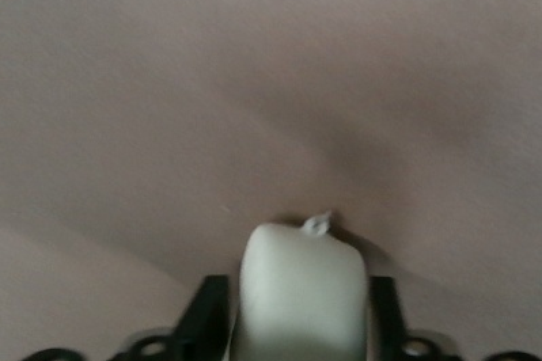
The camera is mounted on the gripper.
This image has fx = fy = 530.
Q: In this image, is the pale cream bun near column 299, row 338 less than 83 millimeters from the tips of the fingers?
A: yes
